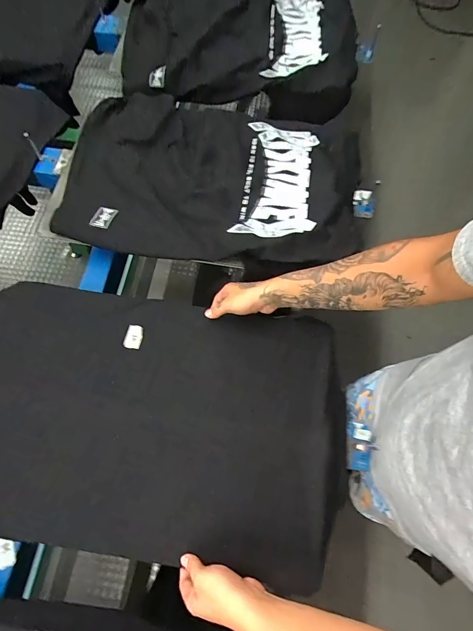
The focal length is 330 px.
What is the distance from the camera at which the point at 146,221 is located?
26.23 inches

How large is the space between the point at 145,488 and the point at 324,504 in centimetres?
28.5

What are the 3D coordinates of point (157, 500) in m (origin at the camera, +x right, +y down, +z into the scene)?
(-0.124, 0.292, 0.505)

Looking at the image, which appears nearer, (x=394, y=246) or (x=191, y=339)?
(x=394, y=246)

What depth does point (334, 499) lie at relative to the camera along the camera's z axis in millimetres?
505

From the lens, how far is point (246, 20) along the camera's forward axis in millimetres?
831

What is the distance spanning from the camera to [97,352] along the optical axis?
0.599m

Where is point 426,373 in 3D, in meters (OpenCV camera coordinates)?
(0.252, 0.078, 0.428)

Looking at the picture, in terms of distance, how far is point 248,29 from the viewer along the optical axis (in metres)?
0.853

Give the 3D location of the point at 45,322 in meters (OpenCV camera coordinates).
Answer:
(-0.366, 0.014, 0.628)

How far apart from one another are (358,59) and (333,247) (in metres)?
0.693

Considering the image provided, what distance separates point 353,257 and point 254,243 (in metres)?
0.203

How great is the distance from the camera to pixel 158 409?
0.563m

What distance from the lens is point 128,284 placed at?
3.293 ft

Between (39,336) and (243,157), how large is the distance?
567mm

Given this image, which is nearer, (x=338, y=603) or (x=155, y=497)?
(x=155, y=497)

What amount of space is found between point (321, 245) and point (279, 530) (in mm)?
492

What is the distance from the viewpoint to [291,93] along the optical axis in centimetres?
84.4

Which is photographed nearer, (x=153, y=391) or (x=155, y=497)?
(x=155, y=497)

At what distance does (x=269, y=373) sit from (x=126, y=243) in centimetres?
37.8

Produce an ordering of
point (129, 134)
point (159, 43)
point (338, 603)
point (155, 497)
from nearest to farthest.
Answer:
point (155, 497) < point (129, 134) < point (338, 603) < point (159, 43)

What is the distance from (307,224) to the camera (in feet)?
2.097

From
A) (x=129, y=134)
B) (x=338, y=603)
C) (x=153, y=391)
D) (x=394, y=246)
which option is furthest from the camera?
(x=338, y=603)
